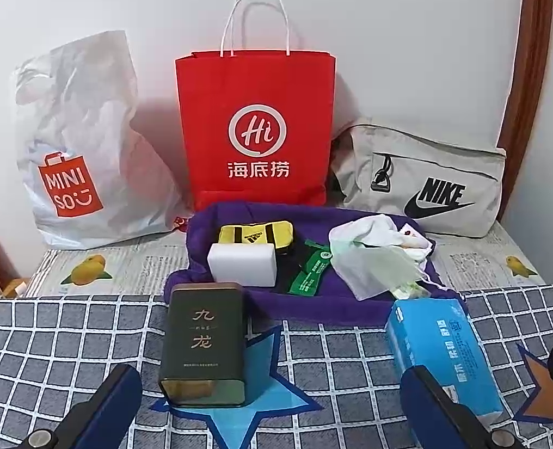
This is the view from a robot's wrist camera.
Which of the Miniso bag at (81,152) and the grey Nike bag at (423,180) is at the greater distance from the camera?
A: the Miniso bag
B: the grey Nike bag
=> B
Tell me: the white sponge block at (244,265) or the red paper bag at (257,126), which is nearer the camera?
A: the red paper bag
B: the white sponge block
=> B
depth from camera for the green tag at (309,272)
A: 26 cm
B: 45 cm
=> B
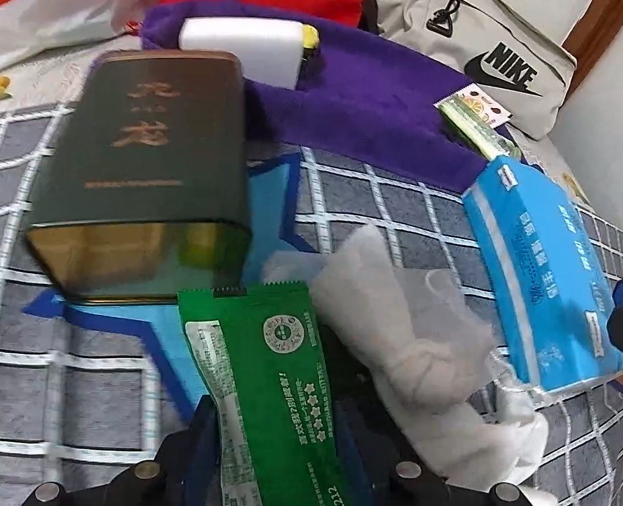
Which of the green pack at (276,432) and the white gloves at (415,354) is at the greater distance from the camera?
A: the white gloves
B: the green pack
=> A
Tell me: the spot at (515,106) or the spot at (315,205), which is nearer the camera?
A: the spot at (515,106)
B: the spot at (315,205)
=> B
depth from camera for the spot at (302,287)
A: 7 cm
B: 14 cm
C: 4 cm
D: 2 cm
=> B
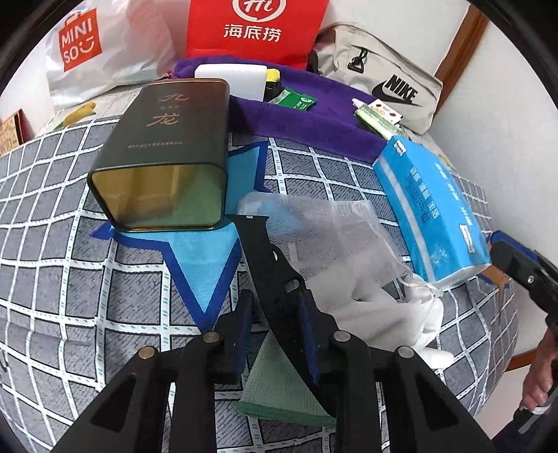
Which of the green cloth at (282,390) and the blue tissue pack at (432,206) is at the greater distance from the camera?
A: the green cloth
B: the blue tissue pack
=> B
Tell me: the dark green tin at (167,146) or the black strap at (270,265), which is nearer the camera?
A: the dark green tin
B: the black strap
=> A
depth from camera for the white glove at (418,313)
A: 5 cm
B: 1 cm
C: 2 cm
D: 11 cm
=> D
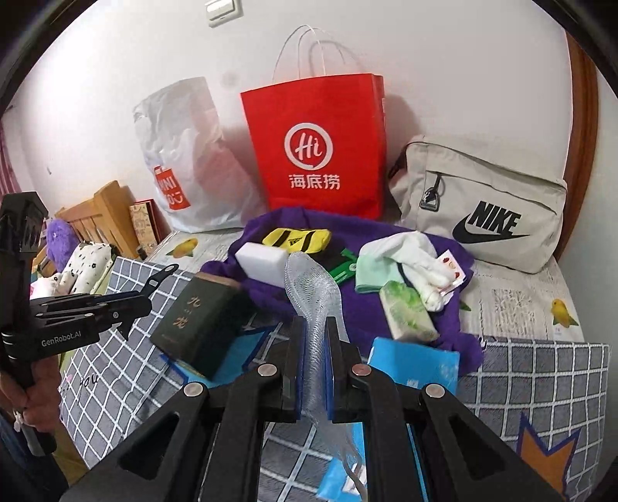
Which of the spot at (370,322) and the spot at (306,173) is at the greater distance from the camera?
A: the spot at (306,173)
B: the spot at (370,322)
=> A
Tell me: the spot at (412,328) or the spot at (369,141), which is nearer the camera?
A: the spot at (412,328)
B: the spot at (369,141)
=> A
depth from camera for the spot at (448,321)
A: 15 cm
B: 24 cm
=> B
